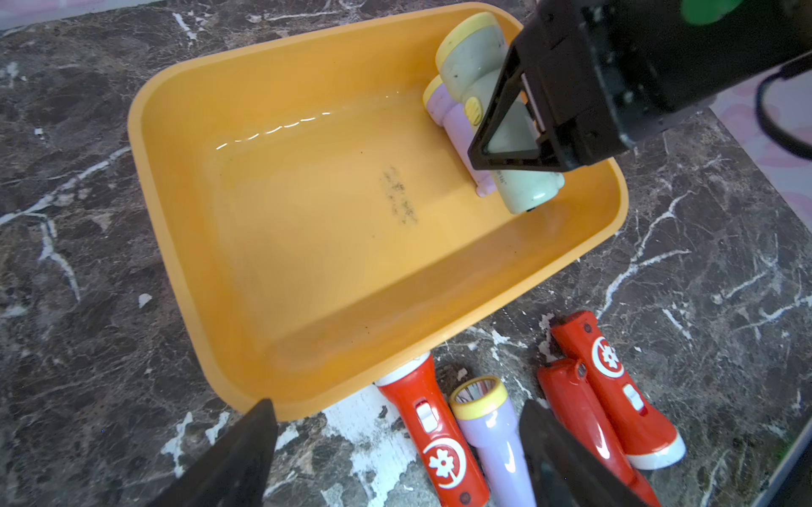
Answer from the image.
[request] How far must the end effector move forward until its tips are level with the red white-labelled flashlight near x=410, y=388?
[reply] ~76 mm
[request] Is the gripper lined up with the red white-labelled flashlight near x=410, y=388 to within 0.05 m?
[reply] No
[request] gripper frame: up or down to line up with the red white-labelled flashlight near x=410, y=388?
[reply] Down
